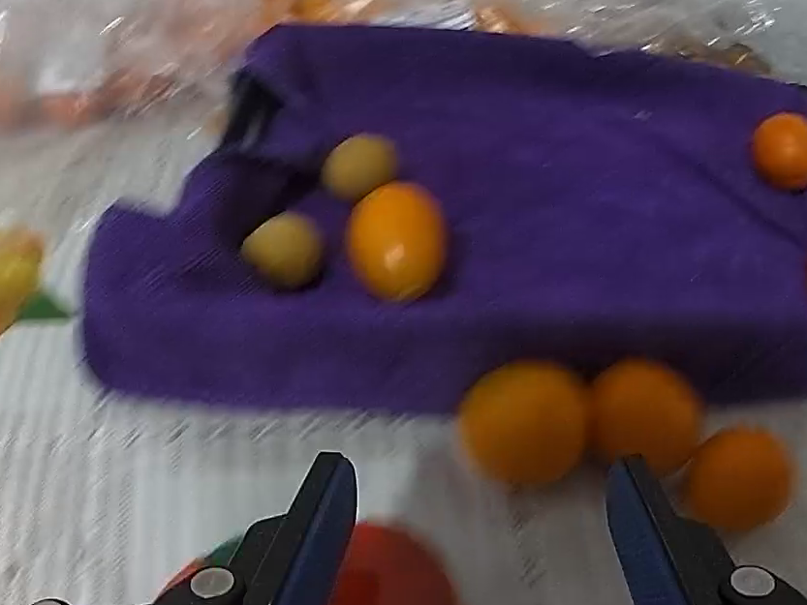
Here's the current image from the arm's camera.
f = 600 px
Prompt: Suppose the frame gets spun around a half turn. Would the oval fruit near (396, 235) then be to the left or right of the round orange citrus fruit near (526, 414)?
Response: Right.

Prompt: After rotating the image 180 degrees, does the round orange citrus fruit near (526, 414) appear to the left of the oval fruit near (396, 235)?
Response: Yes.

Prompt: Discarding the one that sits lower in the picture, which of the oval fruit near (396, 235) or the round orange citrus fruit near (526, 414) is kept?
Response: The oval fruit.

Prompt: Say someone nudges the purple cloth near (612, 218) straight toward the middle of the picture. Would it slide right or left?
Response: Left.

